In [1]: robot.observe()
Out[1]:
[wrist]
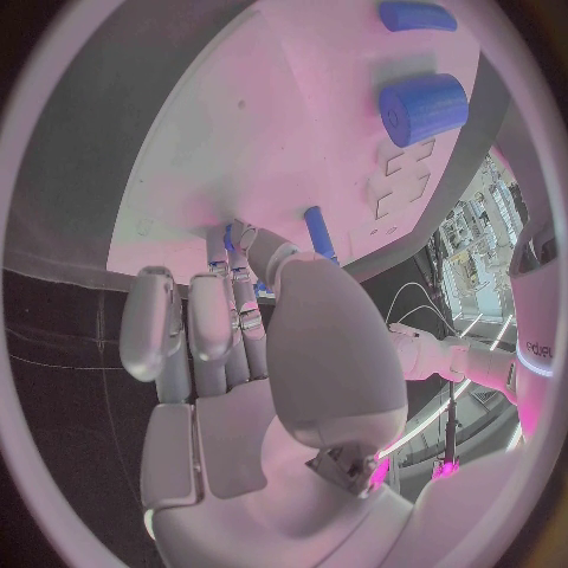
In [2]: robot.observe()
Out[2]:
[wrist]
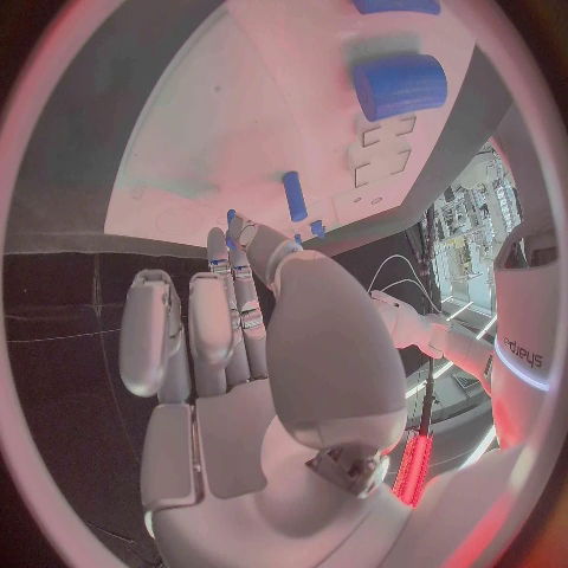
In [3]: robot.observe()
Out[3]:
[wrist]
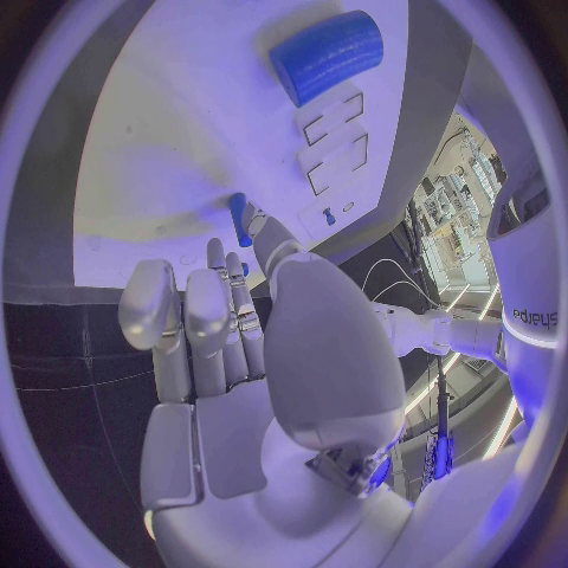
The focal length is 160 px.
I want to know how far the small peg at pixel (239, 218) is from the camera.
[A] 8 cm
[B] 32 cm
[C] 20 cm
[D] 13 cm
D
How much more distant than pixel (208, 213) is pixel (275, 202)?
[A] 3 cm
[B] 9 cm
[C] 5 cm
A
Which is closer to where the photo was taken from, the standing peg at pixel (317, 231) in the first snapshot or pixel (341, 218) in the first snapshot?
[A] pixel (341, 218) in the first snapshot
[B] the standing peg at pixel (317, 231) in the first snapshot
B
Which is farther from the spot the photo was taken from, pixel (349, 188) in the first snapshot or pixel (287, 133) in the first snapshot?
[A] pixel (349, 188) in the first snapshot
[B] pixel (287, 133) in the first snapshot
A
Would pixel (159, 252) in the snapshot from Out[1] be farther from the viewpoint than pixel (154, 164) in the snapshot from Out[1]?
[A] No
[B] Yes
B
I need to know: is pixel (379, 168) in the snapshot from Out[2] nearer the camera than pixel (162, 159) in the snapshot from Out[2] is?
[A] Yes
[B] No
B
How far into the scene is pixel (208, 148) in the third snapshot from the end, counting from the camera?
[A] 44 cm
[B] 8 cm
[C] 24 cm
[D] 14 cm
B
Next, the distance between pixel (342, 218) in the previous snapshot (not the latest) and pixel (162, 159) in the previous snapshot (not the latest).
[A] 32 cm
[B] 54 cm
A
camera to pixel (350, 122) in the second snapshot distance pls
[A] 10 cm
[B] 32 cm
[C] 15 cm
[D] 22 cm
A
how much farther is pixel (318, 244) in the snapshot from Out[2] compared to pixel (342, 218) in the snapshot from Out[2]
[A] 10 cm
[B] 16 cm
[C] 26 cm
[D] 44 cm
B
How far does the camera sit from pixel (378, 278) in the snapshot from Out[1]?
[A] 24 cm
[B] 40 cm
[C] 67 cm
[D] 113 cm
C
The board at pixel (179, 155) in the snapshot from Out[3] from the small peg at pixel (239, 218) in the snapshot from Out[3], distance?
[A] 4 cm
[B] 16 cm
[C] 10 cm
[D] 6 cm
D
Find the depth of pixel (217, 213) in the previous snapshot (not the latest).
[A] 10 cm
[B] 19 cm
B
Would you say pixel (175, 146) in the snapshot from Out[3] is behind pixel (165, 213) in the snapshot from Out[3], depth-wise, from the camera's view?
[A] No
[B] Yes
A
